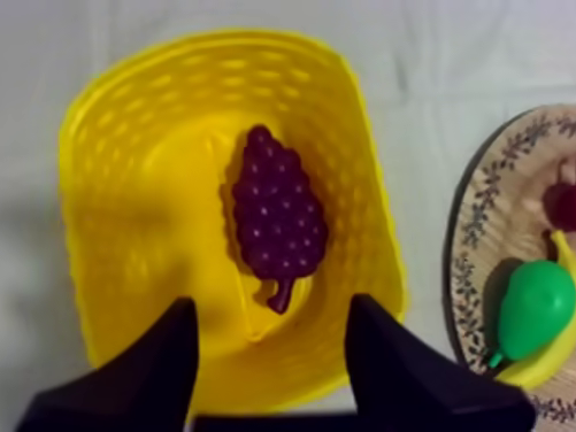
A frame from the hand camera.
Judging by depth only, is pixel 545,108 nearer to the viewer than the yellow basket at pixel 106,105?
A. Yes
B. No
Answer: B
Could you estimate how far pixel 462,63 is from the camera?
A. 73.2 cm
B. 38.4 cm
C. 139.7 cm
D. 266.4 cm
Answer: B
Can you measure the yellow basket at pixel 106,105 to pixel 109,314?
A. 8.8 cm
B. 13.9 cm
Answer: B
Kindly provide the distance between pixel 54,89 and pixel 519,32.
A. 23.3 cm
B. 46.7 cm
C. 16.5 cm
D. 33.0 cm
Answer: B
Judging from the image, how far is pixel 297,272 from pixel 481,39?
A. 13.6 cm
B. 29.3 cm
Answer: B
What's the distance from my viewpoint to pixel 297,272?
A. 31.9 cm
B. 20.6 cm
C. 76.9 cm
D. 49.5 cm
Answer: A
